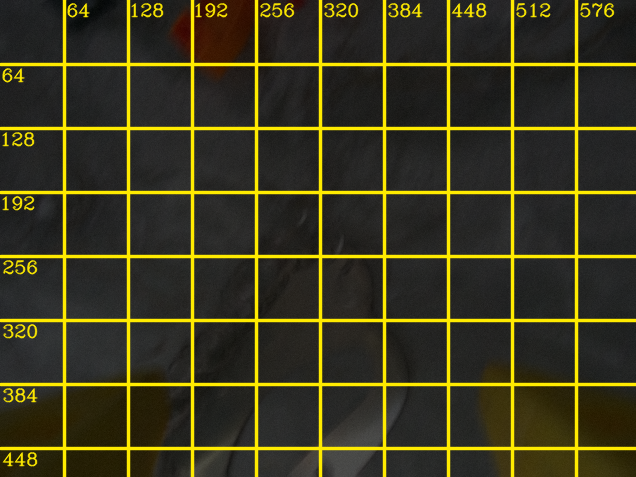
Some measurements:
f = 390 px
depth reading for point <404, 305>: 155 millimeters
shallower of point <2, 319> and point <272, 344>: Point <272, 344>
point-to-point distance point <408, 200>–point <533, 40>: 74 millimeters
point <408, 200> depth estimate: 159 millimeters
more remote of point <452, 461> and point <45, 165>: Point <45, 165>
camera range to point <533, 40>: 143 millimeters
